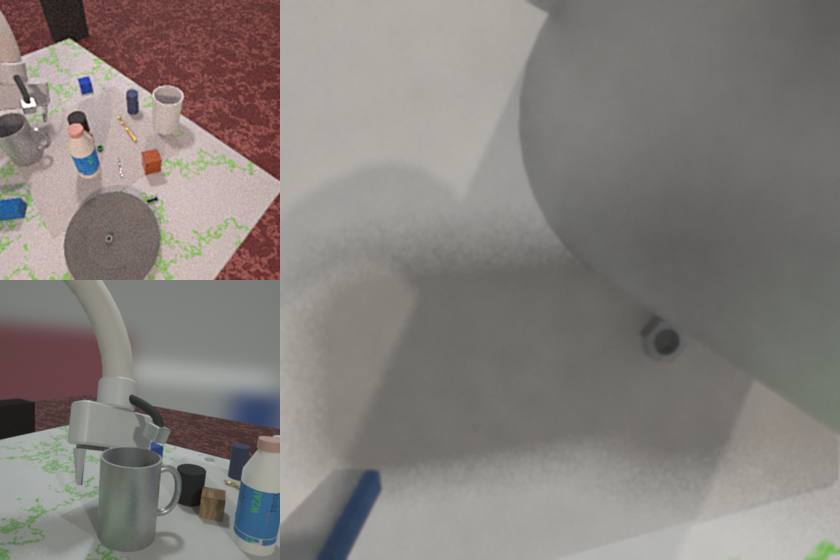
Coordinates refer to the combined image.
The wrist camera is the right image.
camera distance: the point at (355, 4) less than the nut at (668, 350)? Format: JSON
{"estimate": true}

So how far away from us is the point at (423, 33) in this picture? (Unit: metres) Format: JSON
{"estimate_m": 0.111}

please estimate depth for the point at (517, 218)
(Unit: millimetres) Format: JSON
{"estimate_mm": 121}

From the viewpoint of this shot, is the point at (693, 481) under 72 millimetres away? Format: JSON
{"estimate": false}

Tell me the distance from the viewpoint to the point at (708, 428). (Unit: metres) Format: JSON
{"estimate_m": 0.139}

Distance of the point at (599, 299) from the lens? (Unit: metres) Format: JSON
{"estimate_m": 0.128}

